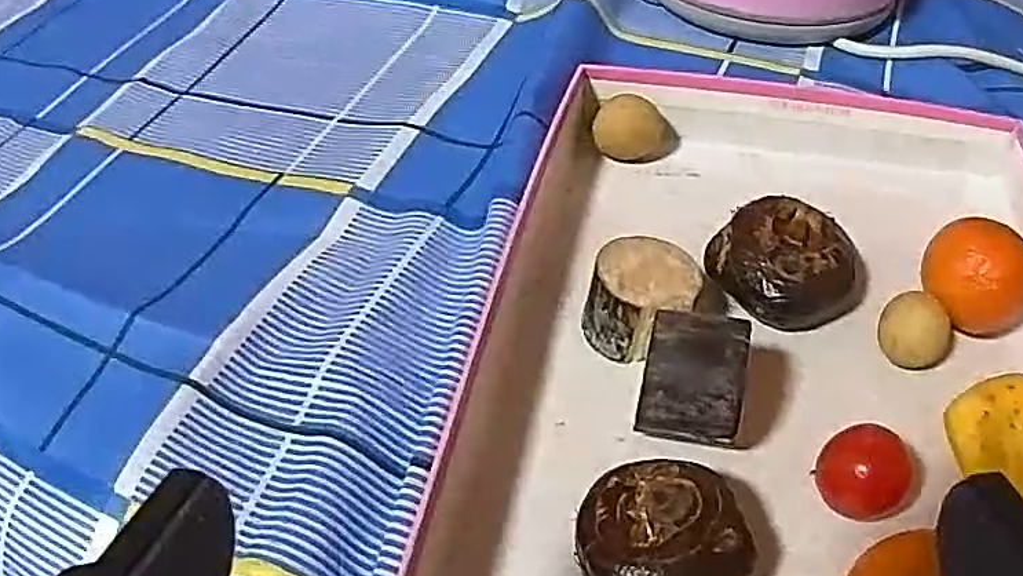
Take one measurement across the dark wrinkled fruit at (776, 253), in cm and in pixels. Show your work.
Real span ≈ 4.8 cm
Edge pixels: (735, 212), (838, 315)
Apparent span = √((838 − 735)² + (315 − 212)²) = 146 px
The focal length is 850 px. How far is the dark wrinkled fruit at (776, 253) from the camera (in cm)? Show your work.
Distance = focal length × real span ÷ apparent span = 850 × 4.8 ÷ 146 = 27.9 cm
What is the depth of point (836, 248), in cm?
26.5
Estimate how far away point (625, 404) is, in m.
0.247
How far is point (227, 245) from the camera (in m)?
0.302
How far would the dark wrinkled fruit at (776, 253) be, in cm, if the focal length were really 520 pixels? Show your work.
Distance = focal length × real span ÷ apparent span = 520 × 4.8 ÷ 146 = 17.1 cm
